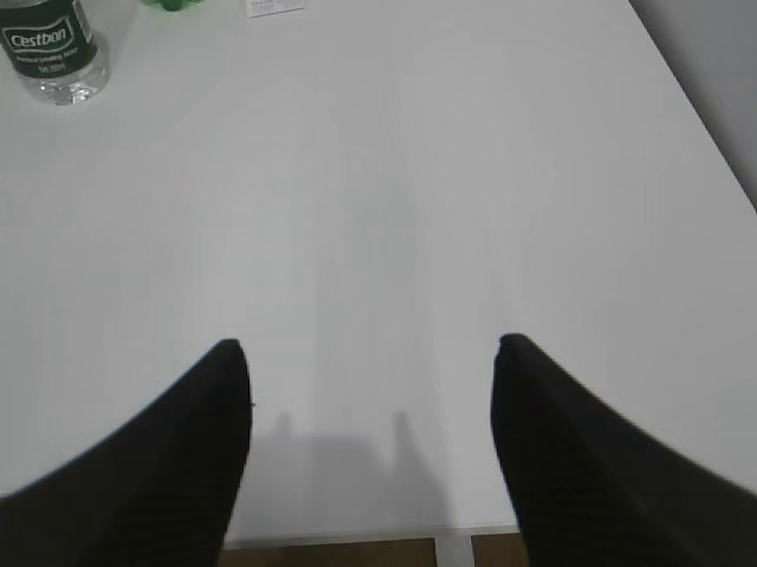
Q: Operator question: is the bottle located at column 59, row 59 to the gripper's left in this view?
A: Yes.
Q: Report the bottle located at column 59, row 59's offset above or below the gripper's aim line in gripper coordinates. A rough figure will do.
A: Up: 4 centimeters.
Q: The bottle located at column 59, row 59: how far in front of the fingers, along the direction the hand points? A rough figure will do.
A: 29 centimeters.
